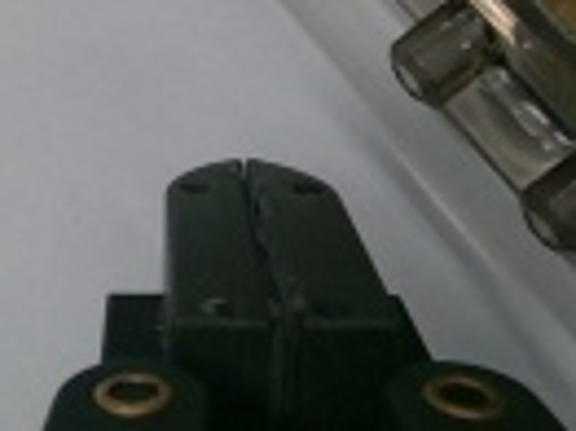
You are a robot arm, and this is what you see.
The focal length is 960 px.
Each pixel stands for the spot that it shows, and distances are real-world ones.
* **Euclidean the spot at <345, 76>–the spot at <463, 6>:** 23 mm.
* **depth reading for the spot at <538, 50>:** 123 mm.
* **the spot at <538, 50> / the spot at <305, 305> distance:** 60 mm.
